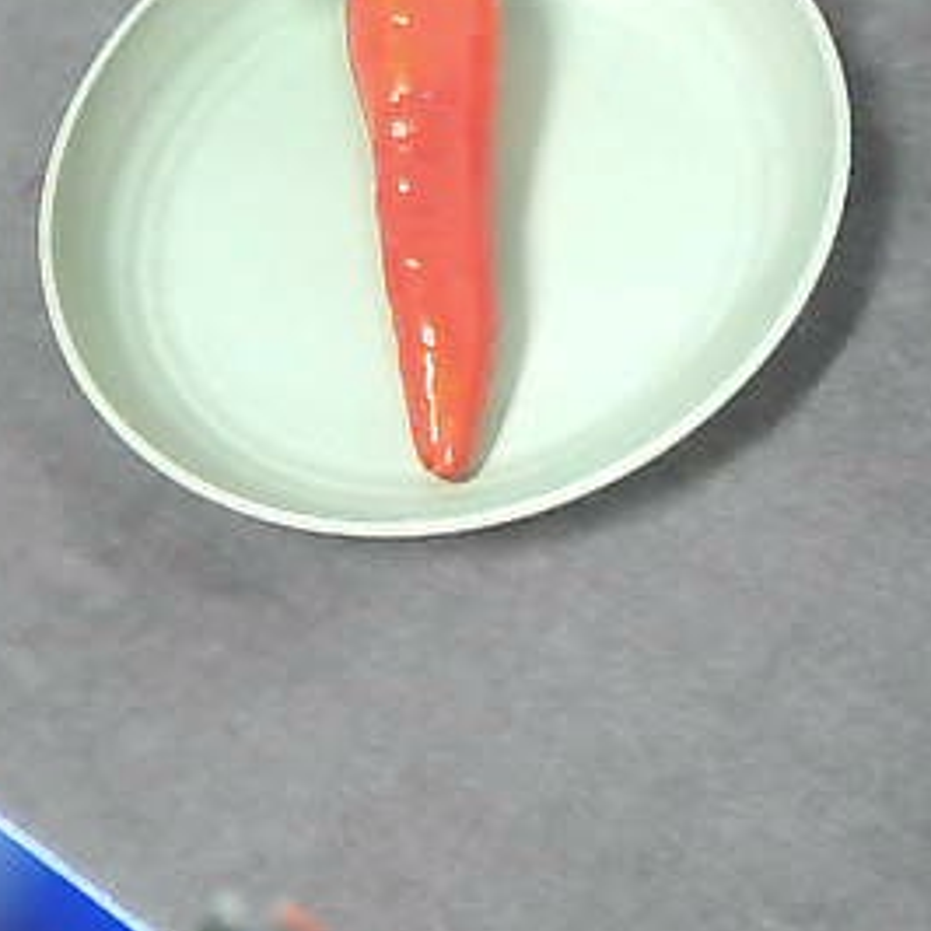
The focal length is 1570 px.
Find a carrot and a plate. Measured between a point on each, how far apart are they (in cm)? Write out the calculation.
Carrot: pixel (425, 176), depth ≈ 37.7 cm
Plate: pixel (656, 201), depth ≈ 39.5 cm
Gap across the image ≈ 6.0 cm
Depth gap = 39.5 − 37.7 = 1.8 cm
Straight-line distance = √(gap across the image² + depth gap²) = √(6.0² + 1.8²) = 6.3 cm
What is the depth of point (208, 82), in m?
0.442
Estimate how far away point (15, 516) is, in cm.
41.3
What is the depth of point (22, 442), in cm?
42.0
